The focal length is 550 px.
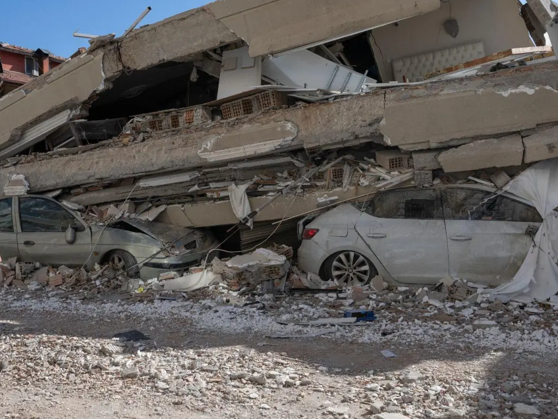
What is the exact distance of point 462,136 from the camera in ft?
25.8

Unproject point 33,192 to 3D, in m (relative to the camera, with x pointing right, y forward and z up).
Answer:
(-4.83, 10.73, 0.33)

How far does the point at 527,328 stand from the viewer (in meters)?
5.47

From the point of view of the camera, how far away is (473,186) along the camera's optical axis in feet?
23.5

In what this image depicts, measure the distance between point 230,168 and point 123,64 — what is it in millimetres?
3119

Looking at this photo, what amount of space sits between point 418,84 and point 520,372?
16.8 feet

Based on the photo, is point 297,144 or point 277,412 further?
point 297,144

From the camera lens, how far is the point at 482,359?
4.62 m

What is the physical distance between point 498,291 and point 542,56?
449 centimetres

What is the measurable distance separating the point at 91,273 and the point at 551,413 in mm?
6609

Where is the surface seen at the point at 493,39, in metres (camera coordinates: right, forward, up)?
(4.07, 10.64, 3.23)

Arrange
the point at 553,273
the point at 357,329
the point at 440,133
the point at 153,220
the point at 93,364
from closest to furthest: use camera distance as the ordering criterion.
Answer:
the point at 93,364, the point at 357,329, the point at 553,273, the point at 440,133, the point at 153,220

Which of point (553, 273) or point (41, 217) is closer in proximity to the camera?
point (553, 273)

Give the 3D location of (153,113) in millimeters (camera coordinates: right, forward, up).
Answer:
(-2376, 10356, 1800)

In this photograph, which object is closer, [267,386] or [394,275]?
[267,386]

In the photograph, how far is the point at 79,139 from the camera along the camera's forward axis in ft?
36.3

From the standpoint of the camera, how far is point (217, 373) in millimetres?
4151

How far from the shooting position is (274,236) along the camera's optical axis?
911 cm

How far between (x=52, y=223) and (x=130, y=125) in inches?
103

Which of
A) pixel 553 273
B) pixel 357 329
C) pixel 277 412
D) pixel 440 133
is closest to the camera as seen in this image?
pixel 277 412

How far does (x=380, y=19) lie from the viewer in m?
8.96

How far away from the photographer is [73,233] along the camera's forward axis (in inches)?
330

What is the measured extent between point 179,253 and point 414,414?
17.6 ft
